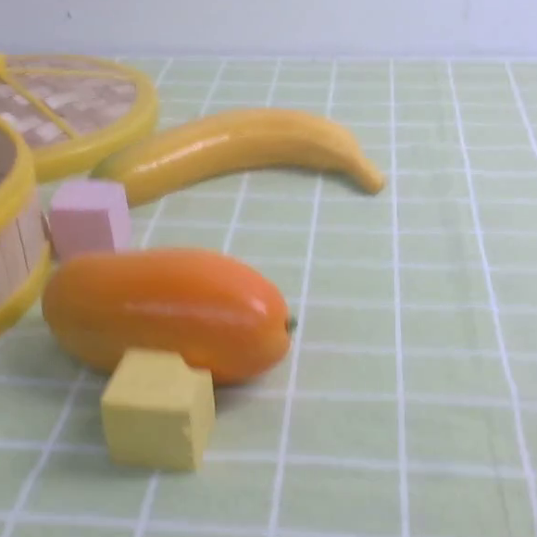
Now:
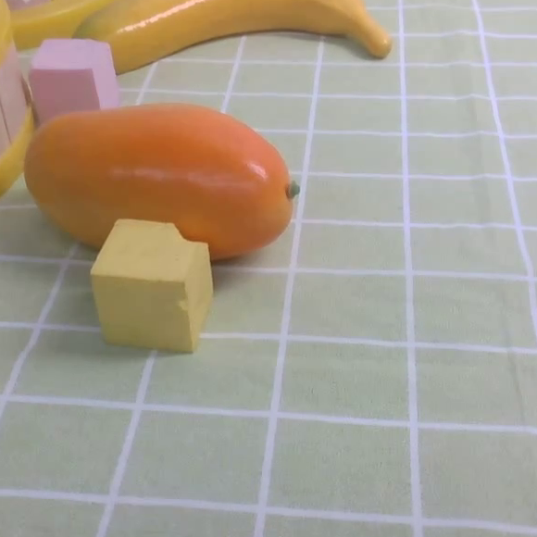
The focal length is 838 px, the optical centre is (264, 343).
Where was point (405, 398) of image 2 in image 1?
[398, 517]
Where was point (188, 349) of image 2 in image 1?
[190, 470]
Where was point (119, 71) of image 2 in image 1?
[132, 206]
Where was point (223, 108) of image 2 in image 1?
[228, 242]
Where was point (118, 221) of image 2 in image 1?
[127, 351]
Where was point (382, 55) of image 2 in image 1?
[376, 191]
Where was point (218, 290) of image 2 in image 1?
[220, 412]
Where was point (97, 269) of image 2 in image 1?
[107, 399]
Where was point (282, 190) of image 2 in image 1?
[282, 324]
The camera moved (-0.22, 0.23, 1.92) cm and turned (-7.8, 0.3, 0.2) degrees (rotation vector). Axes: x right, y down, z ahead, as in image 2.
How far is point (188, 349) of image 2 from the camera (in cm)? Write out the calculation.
In image 1: (190, 470)
Lens distortion: small
Corrected for the turn = (190, 470) rotated by (7.8, -0.3, -0.2) degrees = (187, 355)
Disparity in y = 355 − 349 = 6 px, too small to triangulate
Depth by eye ≈ 31.4 cm
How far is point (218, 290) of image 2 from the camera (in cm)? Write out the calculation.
In image 1: (220, 412)
Lens distortion: small
Corrected for the turn = (220, 412) rotated by (7.8, -0.3, -0.2) degrees = (216, 298)
Disparity in y = 298 − 290 = 8 px, too small to triangulate
Depth by eye ≈ 34.1 cm
